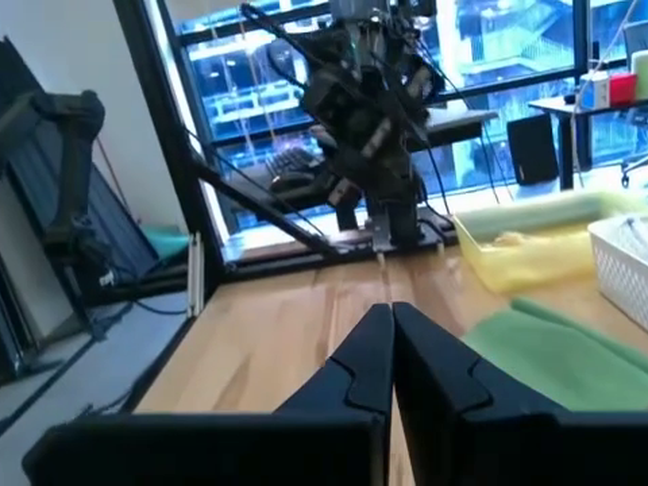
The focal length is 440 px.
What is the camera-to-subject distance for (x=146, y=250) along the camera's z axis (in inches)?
137.35

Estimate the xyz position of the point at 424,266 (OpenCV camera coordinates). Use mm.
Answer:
(165, 39, 707)

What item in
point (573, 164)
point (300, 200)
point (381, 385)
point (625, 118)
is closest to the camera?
point (381, 385)

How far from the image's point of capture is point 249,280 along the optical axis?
2.695ft

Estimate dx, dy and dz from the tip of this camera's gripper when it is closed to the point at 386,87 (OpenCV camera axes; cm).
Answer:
(4.5, -17.6, 33.0)

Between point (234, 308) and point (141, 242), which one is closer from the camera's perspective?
point (234, 308)

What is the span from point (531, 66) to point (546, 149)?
679mm

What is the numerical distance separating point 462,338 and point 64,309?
313.4 centimetres

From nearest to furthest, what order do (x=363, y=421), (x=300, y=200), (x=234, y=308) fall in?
(x=363, y=421), (x=234, y=308), (x=300, y=200)

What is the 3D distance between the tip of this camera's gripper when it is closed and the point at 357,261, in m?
0.683

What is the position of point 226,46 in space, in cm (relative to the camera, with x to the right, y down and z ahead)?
(-76.3, -154.3, 348.5)

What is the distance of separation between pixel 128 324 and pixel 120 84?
178.7cm

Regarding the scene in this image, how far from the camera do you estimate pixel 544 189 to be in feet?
10.538

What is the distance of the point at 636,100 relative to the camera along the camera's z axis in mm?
2081

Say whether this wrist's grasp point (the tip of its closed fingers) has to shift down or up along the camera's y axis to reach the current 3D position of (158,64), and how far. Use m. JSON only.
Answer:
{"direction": "up", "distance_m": 0.298}

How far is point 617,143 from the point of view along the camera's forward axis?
10.912 feet

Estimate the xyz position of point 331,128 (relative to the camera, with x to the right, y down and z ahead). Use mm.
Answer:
(9, -122, 470)

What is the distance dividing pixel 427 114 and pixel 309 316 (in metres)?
0.330

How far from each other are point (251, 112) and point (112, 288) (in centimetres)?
299.1

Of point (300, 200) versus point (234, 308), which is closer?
point (234, 308)

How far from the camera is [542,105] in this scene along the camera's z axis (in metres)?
2.619

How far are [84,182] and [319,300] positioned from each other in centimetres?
51.1

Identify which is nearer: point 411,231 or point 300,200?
point 411,231

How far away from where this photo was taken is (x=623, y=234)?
0.492 metres

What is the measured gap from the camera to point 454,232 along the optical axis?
2.514 ft

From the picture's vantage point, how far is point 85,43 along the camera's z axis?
3.218 metres

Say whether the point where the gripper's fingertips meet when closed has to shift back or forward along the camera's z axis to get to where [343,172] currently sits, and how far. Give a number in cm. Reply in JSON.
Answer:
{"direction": "forward", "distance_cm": 36.0}
